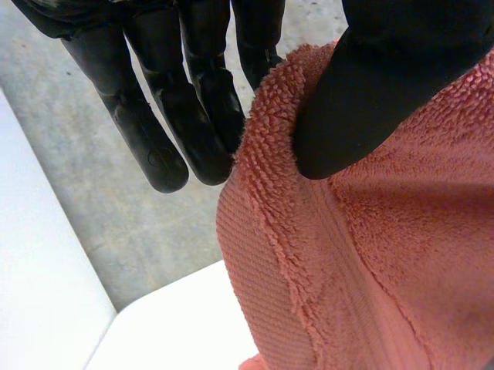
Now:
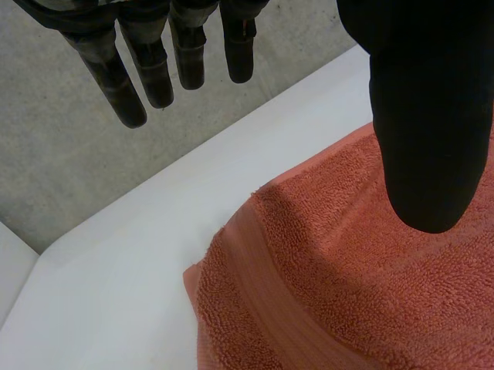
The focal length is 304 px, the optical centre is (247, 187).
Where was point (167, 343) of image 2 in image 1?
out of view
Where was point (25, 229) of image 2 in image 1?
[113, 285]
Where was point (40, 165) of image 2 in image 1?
[140, 230]
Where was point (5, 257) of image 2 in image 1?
[93, 308]
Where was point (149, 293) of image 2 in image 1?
out of view
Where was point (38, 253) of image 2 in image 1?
[117, 311]
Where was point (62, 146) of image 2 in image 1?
[161, 217]
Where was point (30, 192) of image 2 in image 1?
[126, 252]
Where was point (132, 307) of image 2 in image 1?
out of view
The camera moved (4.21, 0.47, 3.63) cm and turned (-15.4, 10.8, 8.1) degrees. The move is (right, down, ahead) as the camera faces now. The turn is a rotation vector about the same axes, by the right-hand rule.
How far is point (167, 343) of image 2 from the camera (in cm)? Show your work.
Same point in image 1: out of view, so can't triangulate
Estimated depth ≈ 25.7 cm
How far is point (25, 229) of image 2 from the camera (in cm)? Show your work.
Same point in image 1: (113, 285)
Lens distortion: small
Corrected for the turn = (113, 285) rotated by (15.4, -10.8, -8.1) degrees = (59, 228)
Parallax in x = 59 - 25 = 34 px
Pixels from centre = 59 - 247 = -188 px
Depth = (focal length × move right - pixels from centre × move ahead) / parallax = (304 × 4.21 - (-188) × 3.63) / 34 = (1279.84 - (-682.44)) / 34 = 1962.28 / 34 = 57.7 cm
